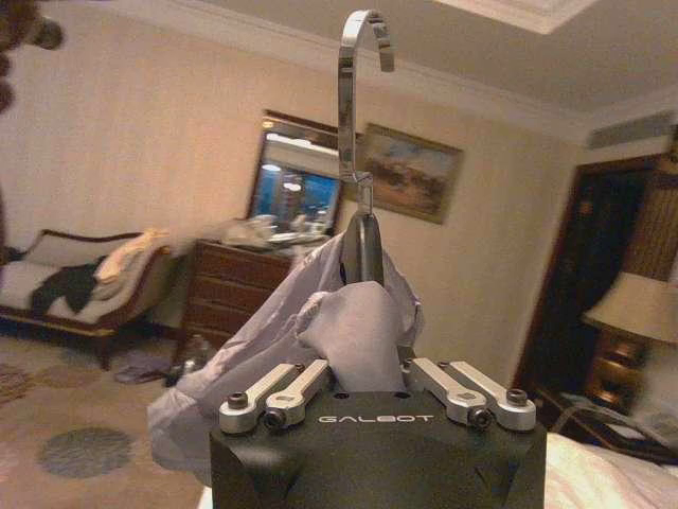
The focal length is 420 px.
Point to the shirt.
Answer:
[355,334]

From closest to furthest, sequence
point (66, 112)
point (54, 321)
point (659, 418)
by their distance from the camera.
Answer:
1. point (659, 418)
2. point (54, 321)
3. point (66, 112)

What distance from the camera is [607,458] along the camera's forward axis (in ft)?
4.74

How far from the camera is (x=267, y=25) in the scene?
3.13 metres

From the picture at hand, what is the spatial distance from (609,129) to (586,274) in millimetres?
1116

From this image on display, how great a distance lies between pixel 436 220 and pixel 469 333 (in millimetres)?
1038

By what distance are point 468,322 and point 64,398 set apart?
2949mm

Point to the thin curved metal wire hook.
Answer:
[346, 97]

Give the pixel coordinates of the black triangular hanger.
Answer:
(360, 247)

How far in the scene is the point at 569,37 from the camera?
2341mm

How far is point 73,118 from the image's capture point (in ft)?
10.18

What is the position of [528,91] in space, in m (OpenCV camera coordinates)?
(1.470, -1.316, 3.251)

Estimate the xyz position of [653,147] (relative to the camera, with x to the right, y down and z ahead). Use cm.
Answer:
(205.3, -73.3, 271.6)

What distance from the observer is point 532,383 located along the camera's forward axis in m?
3.48

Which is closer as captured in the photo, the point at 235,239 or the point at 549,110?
the point at 235,239

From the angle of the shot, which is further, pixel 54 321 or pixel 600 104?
pixel 600 104

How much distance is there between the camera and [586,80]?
280.9cm

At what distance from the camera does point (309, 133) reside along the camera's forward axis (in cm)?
322.3

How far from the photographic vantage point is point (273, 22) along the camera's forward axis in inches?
121.70

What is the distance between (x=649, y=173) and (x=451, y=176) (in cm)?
133.1
